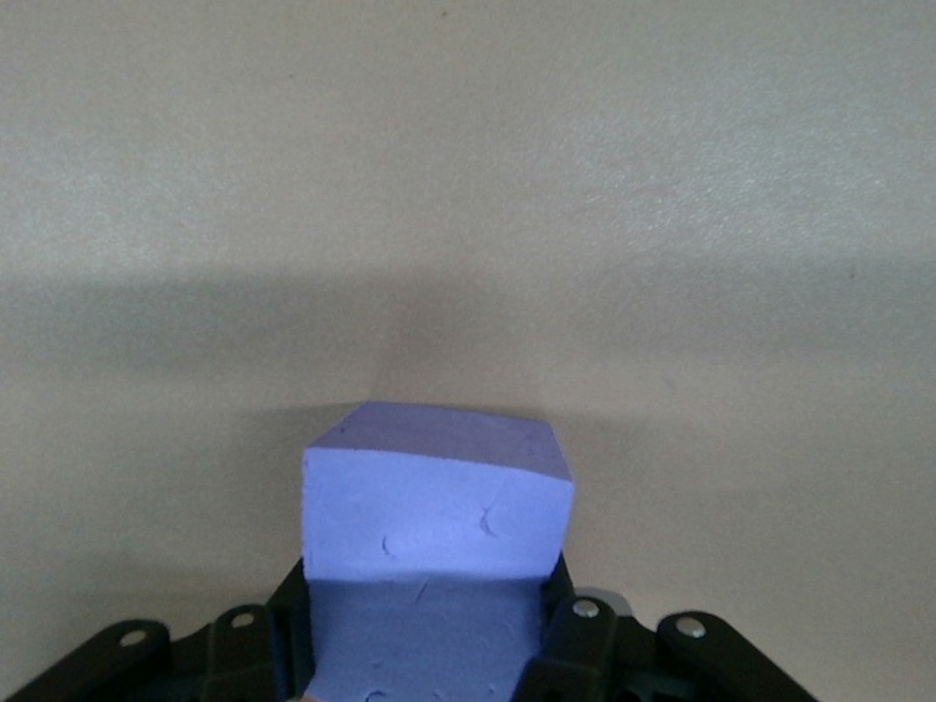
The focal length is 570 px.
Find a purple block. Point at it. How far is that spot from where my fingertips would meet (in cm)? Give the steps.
Where the fingertips would meet: at (434, 559), depth ≈ 16.4 cm
Purple block: at (436, 508), depth ≈ 12.0 cm
Ahead = object depth − fingertip depth = 12.0 − 16.4 = -4.4 cm
Right of the fingertips ≈ 0.3 cm
Down from the fingertips ≈ -2.7 cm
Distance = √(ahead² + right² + down²) = √((-4.4)² + 0.3² + (-2.7)²) = 5.2 cm
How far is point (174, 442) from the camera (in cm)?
18.1
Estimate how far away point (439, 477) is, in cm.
11.9
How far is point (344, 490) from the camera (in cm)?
12.0
